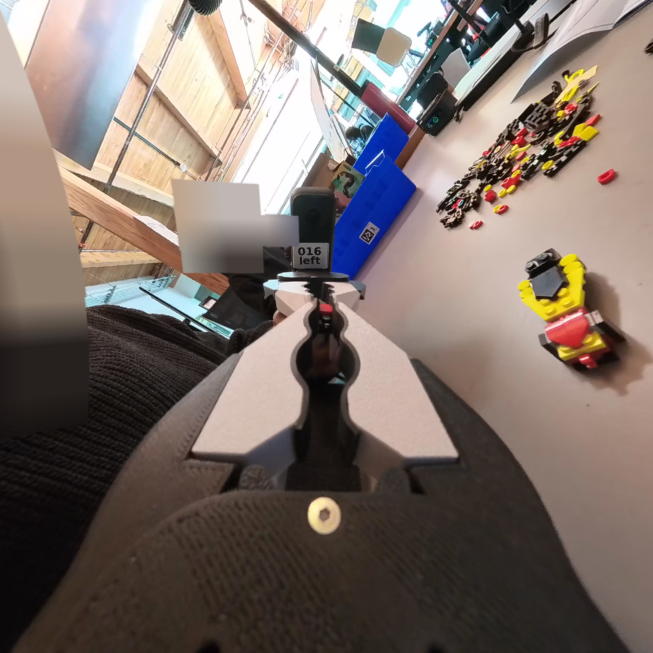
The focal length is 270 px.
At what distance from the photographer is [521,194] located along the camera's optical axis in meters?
0.251

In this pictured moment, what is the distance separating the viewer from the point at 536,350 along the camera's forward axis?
15.7 cm

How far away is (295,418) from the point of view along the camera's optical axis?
0.072 meters

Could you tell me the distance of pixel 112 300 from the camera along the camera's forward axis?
4.290 meters

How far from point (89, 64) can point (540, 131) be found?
2.821 m

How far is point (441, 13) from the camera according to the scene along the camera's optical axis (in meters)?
3.858

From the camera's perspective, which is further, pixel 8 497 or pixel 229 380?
pixel 8 497

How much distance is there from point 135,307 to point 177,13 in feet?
12.242

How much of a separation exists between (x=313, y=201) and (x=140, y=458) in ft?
0.826

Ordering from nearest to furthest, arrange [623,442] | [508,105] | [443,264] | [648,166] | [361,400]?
1. [361,400]
2. [623,442]
3. [648,166]
4. [443,264]
5. [508,105]

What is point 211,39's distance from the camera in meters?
3.959

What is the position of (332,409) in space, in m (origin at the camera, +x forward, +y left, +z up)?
(0.272, -0.006, -0.083)

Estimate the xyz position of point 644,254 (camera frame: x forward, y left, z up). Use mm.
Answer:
(135, -157, 35)

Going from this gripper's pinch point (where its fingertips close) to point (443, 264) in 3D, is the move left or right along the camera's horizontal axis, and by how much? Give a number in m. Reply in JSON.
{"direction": "right", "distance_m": 0.130}

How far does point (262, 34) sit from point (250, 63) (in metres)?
0.531

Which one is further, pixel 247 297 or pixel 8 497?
pixel 247 297

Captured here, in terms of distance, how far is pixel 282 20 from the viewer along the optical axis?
1.384 metres

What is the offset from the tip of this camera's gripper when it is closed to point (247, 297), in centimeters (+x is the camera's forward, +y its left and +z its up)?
(119.0, 38.8, 12.8)

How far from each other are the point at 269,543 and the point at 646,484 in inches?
5.21

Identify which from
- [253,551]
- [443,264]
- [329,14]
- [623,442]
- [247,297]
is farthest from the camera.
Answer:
[329,14]

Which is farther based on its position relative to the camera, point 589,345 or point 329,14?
point 329,14

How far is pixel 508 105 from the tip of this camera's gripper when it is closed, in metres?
0.462

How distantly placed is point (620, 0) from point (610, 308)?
1.183ft

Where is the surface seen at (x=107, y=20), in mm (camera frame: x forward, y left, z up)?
(1772, 1415, 1976)

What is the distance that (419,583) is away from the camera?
0.138 ft

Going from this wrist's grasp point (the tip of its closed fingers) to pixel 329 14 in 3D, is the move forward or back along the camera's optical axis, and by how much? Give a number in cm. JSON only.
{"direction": "forward", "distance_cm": 450.8}

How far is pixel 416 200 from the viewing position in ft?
1.764
